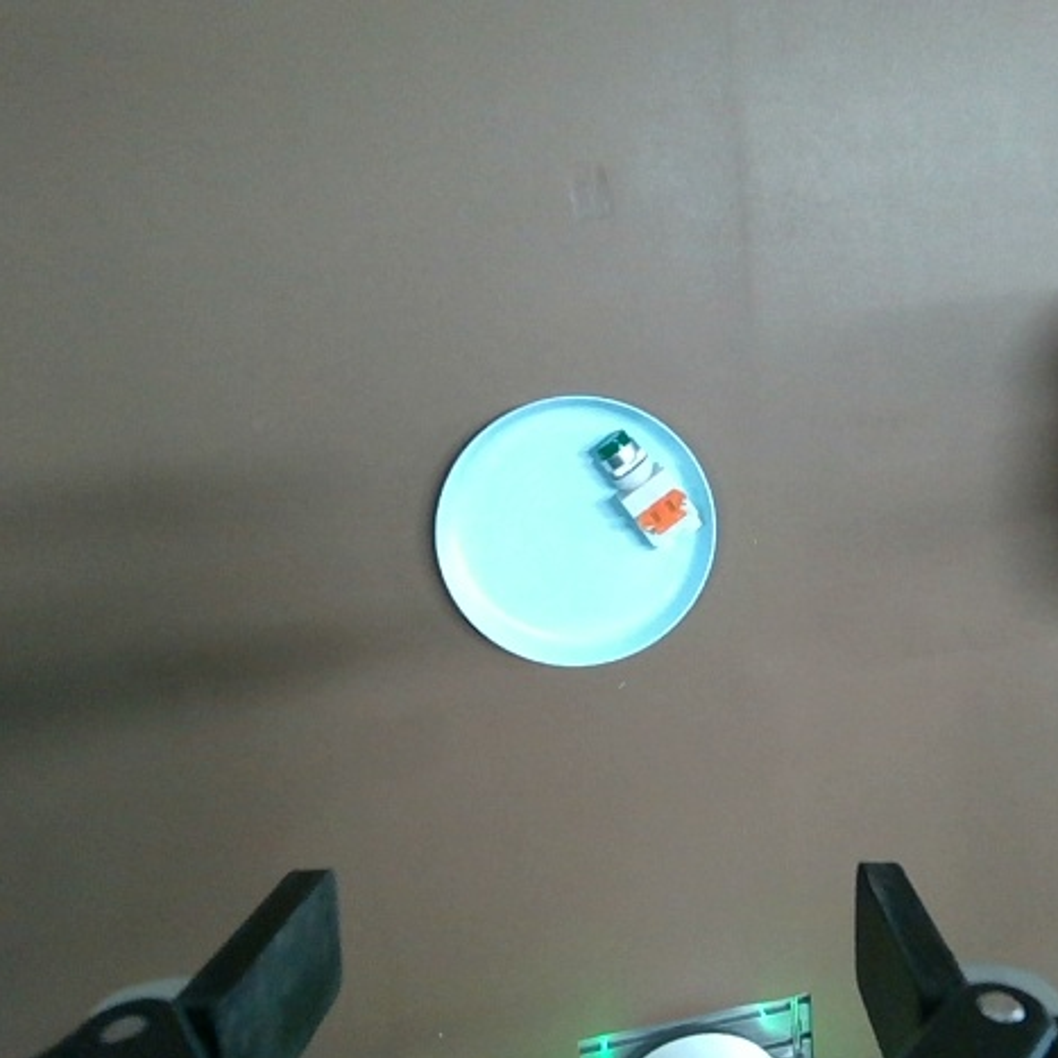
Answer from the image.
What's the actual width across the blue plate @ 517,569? 18.7 centimeters.
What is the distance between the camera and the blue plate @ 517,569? 59.1 centimeters.
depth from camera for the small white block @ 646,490 56.6 centimeters.
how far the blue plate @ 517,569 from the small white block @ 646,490 10.4 centimeters.
